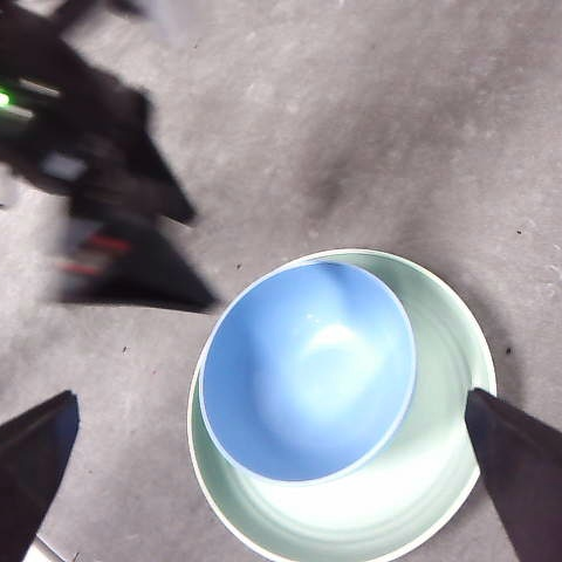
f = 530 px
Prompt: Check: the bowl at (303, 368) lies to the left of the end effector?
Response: no

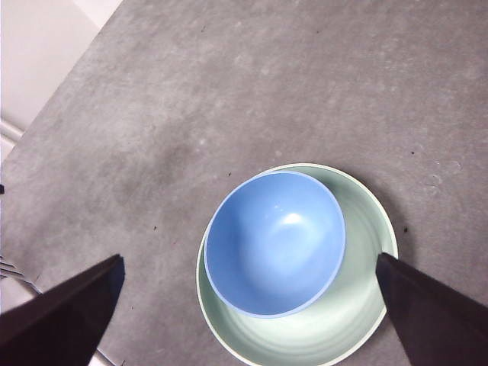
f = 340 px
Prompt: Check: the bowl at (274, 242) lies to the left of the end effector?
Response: no

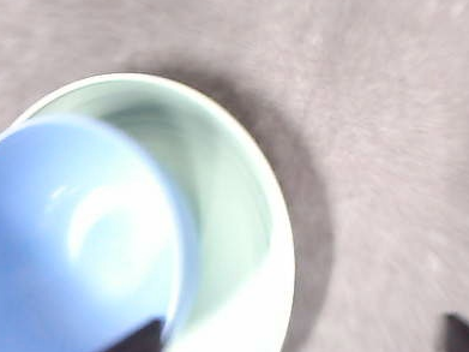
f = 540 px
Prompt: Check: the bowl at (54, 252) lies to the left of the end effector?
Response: yes

